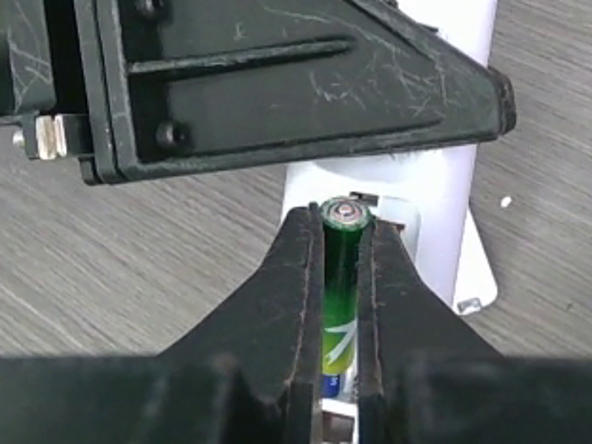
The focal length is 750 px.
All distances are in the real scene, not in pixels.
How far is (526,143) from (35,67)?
0.743ft

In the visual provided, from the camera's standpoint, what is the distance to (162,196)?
14.78 inches

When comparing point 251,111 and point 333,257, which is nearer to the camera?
point 333,257

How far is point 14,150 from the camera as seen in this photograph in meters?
0.41

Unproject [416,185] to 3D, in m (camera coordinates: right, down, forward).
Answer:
(0.028, -0.009, 0.169)

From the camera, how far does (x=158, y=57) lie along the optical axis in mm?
167

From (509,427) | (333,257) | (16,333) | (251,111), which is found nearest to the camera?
(509,427)

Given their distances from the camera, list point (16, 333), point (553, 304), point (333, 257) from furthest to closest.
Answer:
1. point (16, 333)
2. point (553, 304)
3. point (333, 257)

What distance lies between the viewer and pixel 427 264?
0.567ft

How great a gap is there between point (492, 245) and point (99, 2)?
216 mm

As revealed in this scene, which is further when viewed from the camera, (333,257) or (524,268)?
(524,268)

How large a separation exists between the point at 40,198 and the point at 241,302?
0.32 metres

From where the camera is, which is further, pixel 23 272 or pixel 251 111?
pixel 23 272

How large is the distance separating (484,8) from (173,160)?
3.10 inches

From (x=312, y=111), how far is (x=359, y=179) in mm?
20

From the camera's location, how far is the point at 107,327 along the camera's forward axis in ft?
1.23

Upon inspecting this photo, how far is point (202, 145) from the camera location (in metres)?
0.17

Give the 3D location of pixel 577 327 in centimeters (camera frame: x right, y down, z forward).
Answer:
(11.8, 4.4, 30.6)

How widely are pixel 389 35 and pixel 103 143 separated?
0.07 meters

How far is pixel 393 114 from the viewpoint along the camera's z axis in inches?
6.17

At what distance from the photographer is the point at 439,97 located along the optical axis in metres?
0.15

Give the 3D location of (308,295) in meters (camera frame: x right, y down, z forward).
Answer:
(0.002, 0.010, 0.105)

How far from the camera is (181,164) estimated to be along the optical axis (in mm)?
159
